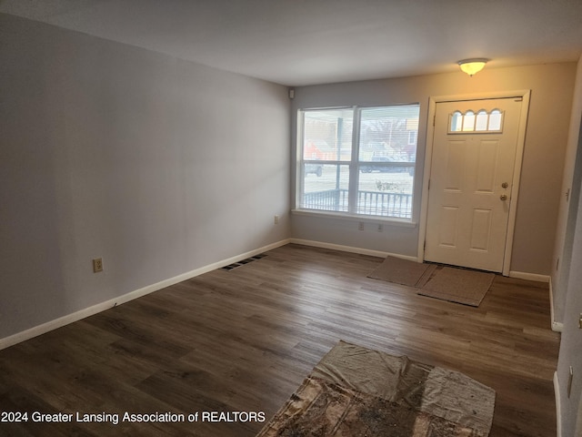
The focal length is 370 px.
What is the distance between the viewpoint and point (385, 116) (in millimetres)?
4695

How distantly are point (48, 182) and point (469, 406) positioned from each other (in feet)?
10.3

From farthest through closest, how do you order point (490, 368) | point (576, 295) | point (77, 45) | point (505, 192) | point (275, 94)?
point (275, 94), point (505, 192), point (77, 45), point (490, 368), point (576, 295)

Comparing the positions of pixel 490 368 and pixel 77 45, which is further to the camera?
pixel 77 45

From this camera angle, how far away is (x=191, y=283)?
386 cm

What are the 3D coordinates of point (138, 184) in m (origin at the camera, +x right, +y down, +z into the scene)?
(-1.41, -0.32, 3.40)

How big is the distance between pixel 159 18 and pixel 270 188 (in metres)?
2.88

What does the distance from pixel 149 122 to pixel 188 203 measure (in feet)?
3.02

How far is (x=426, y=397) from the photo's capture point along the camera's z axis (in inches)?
81.5

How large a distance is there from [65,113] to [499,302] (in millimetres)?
4059

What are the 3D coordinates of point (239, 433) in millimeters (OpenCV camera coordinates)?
(-254, 1061, 1809)

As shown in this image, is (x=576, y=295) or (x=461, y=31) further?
(x=461, y=31)

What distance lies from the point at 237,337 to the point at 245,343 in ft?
0.37

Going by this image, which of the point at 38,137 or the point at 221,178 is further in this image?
the point at 221,178

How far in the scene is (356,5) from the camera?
225cm

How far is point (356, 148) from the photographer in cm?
498

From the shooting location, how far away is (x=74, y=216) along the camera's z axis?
9.55 feet

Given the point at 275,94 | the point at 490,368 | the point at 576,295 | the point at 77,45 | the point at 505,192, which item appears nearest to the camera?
the point at 576,295

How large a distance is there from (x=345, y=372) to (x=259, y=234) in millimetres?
2964

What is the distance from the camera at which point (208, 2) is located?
7.23ft

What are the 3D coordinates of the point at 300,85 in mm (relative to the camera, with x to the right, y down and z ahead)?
(132, -1843, 5070)

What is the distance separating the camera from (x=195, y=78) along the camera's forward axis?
151 inches

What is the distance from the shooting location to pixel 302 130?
5387mm
